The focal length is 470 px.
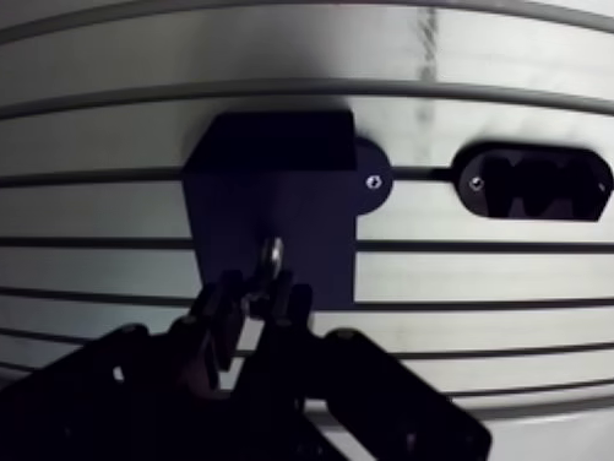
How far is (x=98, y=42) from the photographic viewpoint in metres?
0.231

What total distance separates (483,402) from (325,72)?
305 millimetres

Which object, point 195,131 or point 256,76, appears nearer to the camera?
point 256,76

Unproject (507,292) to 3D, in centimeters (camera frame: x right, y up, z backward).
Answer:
(13.9, -4.3, -30.3)

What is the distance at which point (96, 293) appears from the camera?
33.8 cm

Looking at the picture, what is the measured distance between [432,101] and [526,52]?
60 millimetres

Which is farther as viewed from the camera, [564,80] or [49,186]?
[49,186]

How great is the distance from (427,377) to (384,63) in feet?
0.803

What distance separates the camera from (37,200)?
0.949ft

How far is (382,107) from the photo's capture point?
0.244 m

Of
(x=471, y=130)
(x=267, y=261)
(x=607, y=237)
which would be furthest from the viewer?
(x=607, y=237)

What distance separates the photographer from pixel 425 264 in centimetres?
29.5

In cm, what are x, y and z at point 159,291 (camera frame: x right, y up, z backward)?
(-10.5, -4.3, -32.2)

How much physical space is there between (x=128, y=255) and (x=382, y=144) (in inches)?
7.30

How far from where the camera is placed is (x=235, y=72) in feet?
0.781

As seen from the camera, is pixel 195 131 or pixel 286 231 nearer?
pixel 286 231

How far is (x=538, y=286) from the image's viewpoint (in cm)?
29.9

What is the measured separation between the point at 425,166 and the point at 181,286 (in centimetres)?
18.1

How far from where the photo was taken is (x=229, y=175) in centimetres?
19.3

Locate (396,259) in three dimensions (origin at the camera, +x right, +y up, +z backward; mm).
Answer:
(57, -18, -295)

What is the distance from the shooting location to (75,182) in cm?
28.3

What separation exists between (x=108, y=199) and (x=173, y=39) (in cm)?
11.3

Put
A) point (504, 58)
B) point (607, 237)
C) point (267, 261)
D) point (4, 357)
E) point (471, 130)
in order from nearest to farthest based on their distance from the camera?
point (267, 261) → point (504, 58) → point (471, 130) → point (607, 237) → point (4, 357)
